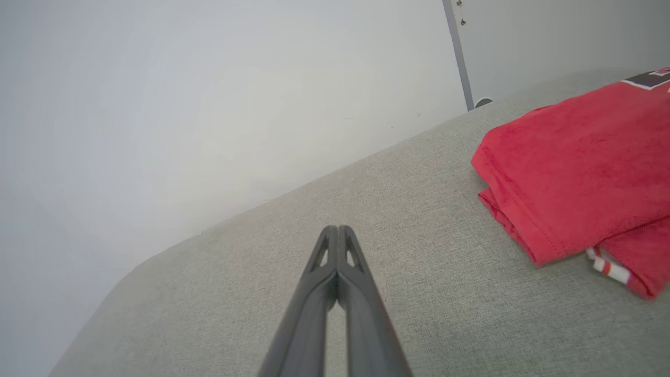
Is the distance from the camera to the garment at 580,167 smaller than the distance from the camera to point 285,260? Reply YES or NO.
YES
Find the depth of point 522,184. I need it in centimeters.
Somewhere near 21.6 centimeters.
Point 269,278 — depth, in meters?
Roughly 0.307 meters.
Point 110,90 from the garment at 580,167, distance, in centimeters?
Roughly 82.6 centimeters.
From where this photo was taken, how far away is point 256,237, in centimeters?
40.0 centimeters or so.
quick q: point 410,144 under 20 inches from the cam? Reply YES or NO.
YES
